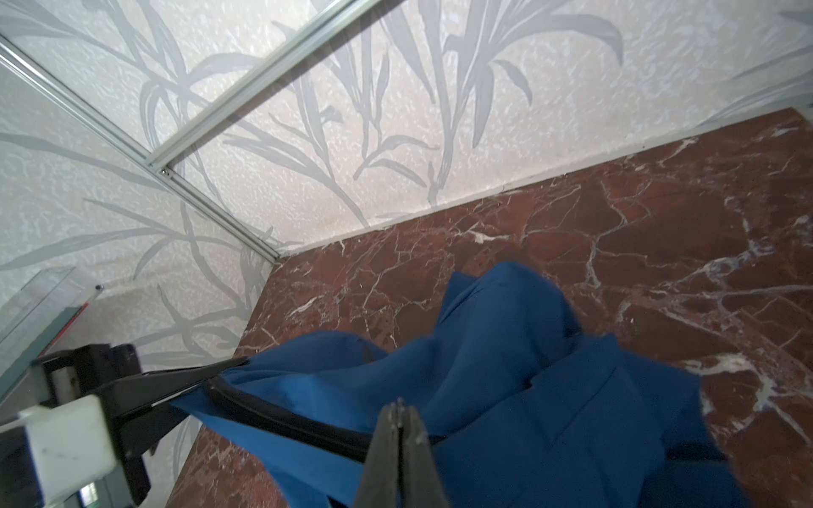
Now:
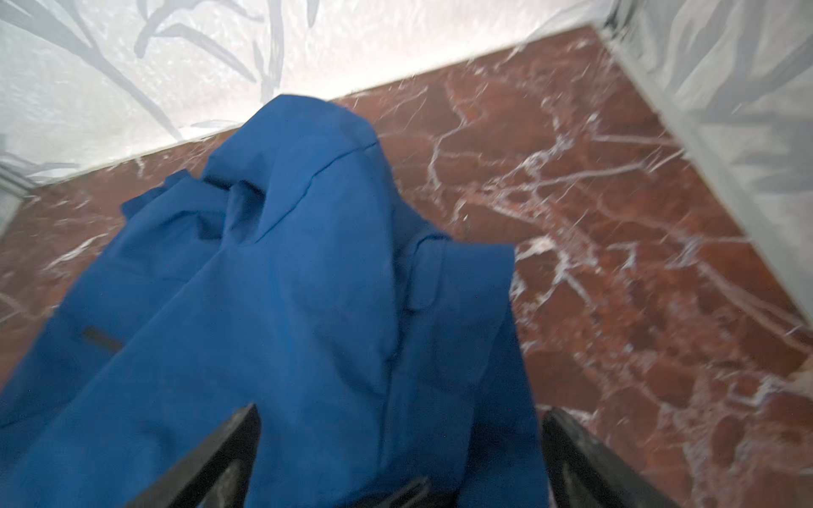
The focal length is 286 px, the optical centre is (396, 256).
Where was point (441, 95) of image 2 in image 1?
[597, 192]
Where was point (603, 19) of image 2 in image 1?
[808, 98]
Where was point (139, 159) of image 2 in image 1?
[341, 241]
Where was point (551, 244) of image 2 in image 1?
[748, 364]
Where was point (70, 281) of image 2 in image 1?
[303, 328]
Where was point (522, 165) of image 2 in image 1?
[702, 271]
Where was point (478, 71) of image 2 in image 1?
[639, 168]
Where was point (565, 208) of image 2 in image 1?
[766, 326]
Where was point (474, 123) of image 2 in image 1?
[636, 222]
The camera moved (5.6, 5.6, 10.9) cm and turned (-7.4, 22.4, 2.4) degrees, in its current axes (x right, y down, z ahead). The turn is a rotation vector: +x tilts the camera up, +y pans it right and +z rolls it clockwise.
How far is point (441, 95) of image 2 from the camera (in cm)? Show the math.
Same point in image 1: (597, 192)
Lens distortion: small, but non-square pixels can throw off triangulation
Estimated depth ≈ 44.2 cm
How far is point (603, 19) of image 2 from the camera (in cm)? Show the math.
Same point in image 1: (808, 98)
Lens distortion: small, but non-square pixels can throw off triangulation
Estimated depth ≈ 45.2 cm
